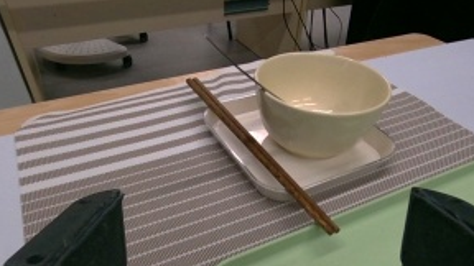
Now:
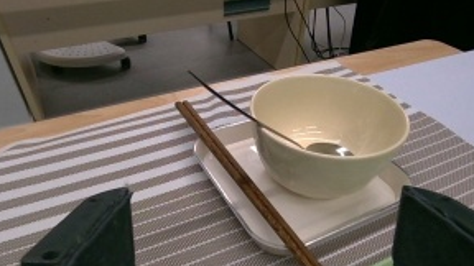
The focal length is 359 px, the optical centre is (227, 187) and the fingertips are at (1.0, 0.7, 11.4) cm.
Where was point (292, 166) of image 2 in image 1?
[292, 128]
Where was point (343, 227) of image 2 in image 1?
[335, 176]
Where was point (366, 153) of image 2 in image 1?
[355, 112]
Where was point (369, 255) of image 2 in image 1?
[358, 201]
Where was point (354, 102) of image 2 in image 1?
[344, 76]
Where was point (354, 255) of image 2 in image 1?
[345, 202]
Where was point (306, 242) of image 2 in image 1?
[304, 187]
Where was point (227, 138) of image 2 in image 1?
[233, 110]
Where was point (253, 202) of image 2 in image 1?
[257, 156]
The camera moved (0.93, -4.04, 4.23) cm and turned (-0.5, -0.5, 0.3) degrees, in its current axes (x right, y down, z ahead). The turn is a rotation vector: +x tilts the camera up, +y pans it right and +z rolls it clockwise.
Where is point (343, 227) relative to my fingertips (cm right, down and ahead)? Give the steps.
Match in image 1: (335, 176)
Lens distortion: small
Corrected for the turn = (335, 176) rotated by (0.5, 0.5, -0.3) degrees = (338, 172)
Parallax in y = 172 - 227 = -55 px
Pixels from centre = 172 - 187 = -15 px
Depth = (focal length × move down - pixels from centre × move ahead) / parallax = (359 × (-4.04) - (-15) × 4.23) / (-55) = (-1450.36 - (-63.45)) / (-55) = -1386.91 / (-55) = 25.2 cm
Right of the camera = (x - centre x) × depth / focal length = (343 - 227) × 25.2 / 359 = 8.1 cm
Down from the camera = (y - centre y) × depth / focal length = (227 - 187) × 25.2 / 359 = 2.8 cm
Offset = (right, down, depth) - fingertips = (8.1, 2.8, 25.2) - (1.0, 0.7, 11.4) = (7.1, 2.1, 13.8) cm
Between the fingers? no
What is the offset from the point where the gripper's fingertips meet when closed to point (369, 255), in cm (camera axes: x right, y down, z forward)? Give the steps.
Match in image 1: (358, 201)
Lens distortion: small
Corrected for the turn = (358, 201) rotated by (0.5, 0.5, -0.3) degrees = (362, 197)
Parallax in y = 197 - 255 = -58 px
Pixels from centre = 197 - 187 = 10 px
Depth = (focal length × move down - pixels from centre × move ahead) / parallax = (359 × (-4.04) - 10 × 4.23) / (-58) = (-1450.36 - 42.3) / (-58) = -1492.66 / (-58) = 25.7 cm
Right of the camera = (x - centre x) × depth / focal length = (369 - 227) × 25.7 / 359 = 10.2 cm
Down from the camera = (y - centre y) × depth / focal length = (255 - 187) × 25.7 / 359 = 4.9 cm
Offset = (right, down, depth) - fingertips = (10.2, 4.9, 25.7) - (1.0, 0.7, 11.4) = (9.2, 4.2, 14.3) cm
Between the fingers? no
